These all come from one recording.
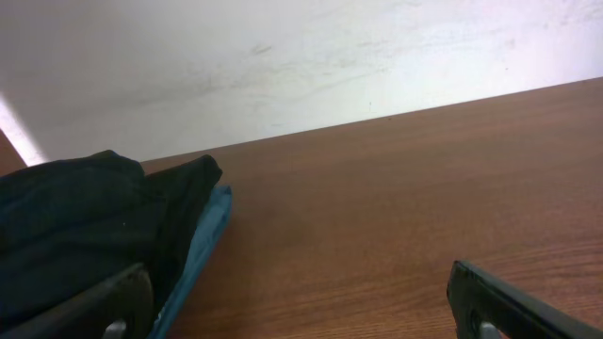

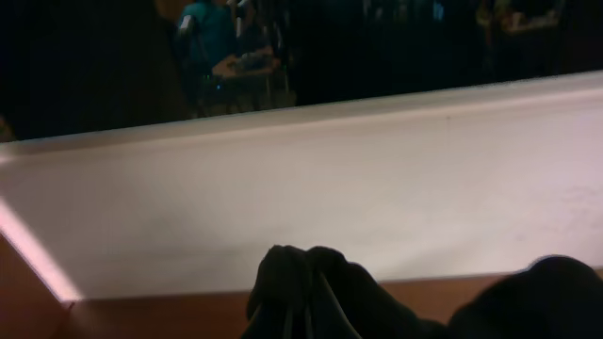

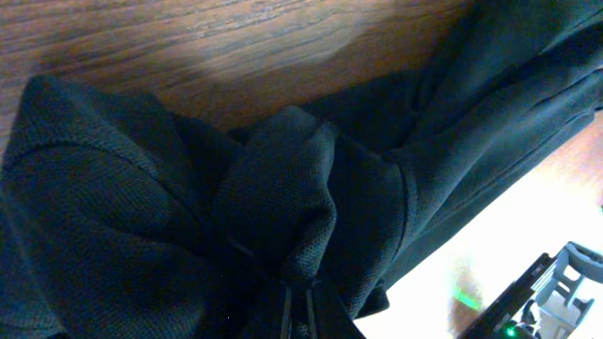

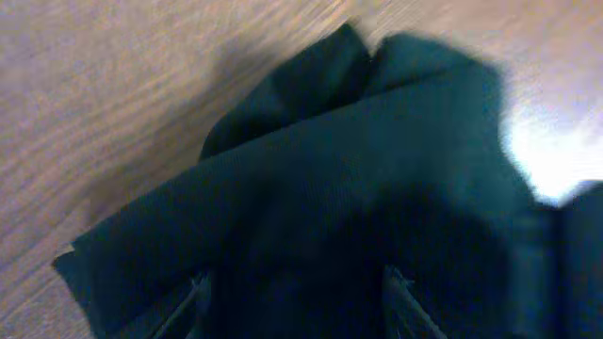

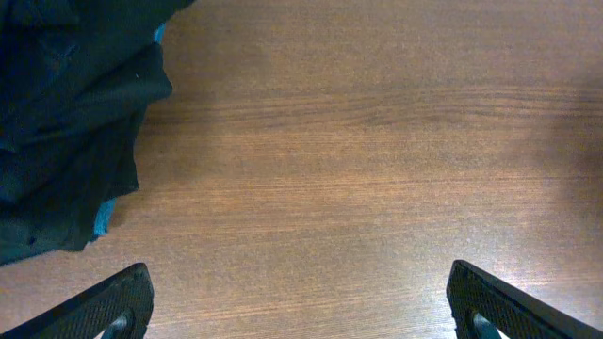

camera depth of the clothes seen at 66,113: 7.2 in
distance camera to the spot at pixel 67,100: 7.0 in
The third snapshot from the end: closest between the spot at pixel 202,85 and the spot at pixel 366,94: The spot at pixel 202,85
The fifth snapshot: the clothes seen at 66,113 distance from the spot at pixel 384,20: 12.6 in
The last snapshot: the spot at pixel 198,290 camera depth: 10.5 in
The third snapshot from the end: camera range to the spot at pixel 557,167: 17.5 in
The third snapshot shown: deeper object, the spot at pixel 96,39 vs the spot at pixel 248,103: The spot at pixel 248,103
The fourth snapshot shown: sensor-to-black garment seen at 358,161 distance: 4.8 in
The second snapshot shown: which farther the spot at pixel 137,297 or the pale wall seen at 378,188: The spot at pixel 137,297
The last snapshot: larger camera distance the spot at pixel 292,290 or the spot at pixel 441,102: The spot at pixel 441,102
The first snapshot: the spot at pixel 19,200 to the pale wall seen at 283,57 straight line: 18.1 in
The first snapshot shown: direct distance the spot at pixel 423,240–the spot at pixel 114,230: 11.2 in
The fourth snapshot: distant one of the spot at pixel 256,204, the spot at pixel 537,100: The spot at pixel 537,100
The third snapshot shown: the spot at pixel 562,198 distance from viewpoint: 20.4 in
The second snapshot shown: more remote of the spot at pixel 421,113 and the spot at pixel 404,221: The spot at pixel 404,221
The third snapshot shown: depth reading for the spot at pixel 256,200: 4.8 in
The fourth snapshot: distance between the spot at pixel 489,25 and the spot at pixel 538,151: 3.3 in
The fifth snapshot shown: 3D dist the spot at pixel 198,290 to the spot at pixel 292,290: 3.3 in
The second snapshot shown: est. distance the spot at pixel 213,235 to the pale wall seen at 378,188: 13.1 in
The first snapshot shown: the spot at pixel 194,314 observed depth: 11.6 in
